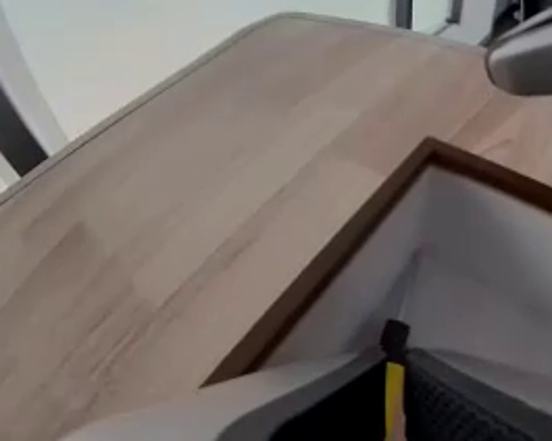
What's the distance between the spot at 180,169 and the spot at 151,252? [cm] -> 9.6 centimeters
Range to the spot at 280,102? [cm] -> 36.2 centimeters
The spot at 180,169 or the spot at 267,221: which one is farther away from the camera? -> The spot at 180,169
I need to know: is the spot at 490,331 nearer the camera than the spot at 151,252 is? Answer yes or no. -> Yes
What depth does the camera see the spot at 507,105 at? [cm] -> 26.4 centimeters
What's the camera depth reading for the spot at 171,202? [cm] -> 30.2 centimeters
